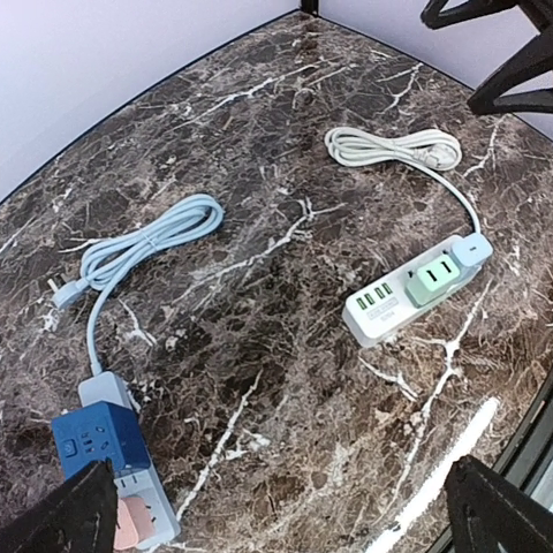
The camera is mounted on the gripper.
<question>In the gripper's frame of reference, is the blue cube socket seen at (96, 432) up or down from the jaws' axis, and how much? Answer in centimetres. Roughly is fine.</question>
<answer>The TCP, moving up or down in the gripper's own frame to center on the blue cube socket seen at (96, 432), needs to go 14cm down.</answer>
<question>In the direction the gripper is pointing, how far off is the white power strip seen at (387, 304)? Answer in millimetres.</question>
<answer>268mm forward.</answer>
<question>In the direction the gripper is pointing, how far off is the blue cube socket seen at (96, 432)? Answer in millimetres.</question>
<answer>139mm forward.</answer>
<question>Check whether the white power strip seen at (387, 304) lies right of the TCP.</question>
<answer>yes</answer>
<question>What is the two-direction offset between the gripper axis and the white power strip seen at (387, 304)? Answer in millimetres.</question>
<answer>The gripper should go 103mm to the right and 88mm down.</answer>
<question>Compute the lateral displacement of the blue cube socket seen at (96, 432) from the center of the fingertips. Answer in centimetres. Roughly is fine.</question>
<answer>I'd say 15cm to the left.</answer>
